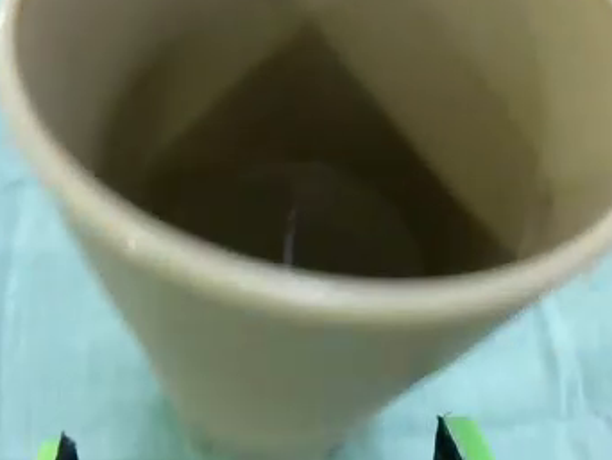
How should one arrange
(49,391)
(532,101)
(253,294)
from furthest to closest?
1. (49,391)
2. (532,101)
3. (253,294)

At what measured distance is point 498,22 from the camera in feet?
0.353

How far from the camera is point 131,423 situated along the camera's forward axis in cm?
19.8

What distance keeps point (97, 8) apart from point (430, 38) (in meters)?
0.062

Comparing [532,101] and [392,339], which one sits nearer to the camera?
[392,339]

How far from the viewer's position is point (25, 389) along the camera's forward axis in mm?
199

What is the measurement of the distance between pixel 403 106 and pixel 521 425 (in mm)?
138

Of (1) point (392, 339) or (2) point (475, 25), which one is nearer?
(1) point (392, 339)

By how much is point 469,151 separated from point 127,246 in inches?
3.32

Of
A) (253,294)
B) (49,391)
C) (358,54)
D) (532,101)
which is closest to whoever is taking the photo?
(253,294)

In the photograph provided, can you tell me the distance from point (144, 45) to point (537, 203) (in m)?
0.076

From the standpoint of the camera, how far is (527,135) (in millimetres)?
111

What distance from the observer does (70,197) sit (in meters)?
0.064

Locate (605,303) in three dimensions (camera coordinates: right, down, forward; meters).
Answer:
(0.117, 0.028, 0.235)

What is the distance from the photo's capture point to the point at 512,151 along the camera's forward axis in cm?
11.6

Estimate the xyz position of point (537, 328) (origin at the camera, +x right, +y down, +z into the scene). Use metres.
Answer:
(0.087, 0.037, 0.233)

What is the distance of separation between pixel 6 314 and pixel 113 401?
0.166ft

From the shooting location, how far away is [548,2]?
96 mm

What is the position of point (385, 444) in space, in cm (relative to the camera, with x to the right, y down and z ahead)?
(2.6, 7.1, 20.7)

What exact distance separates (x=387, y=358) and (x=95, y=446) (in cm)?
15.2

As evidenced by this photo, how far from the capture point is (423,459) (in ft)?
0.676

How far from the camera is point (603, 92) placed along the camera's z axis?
88 mm
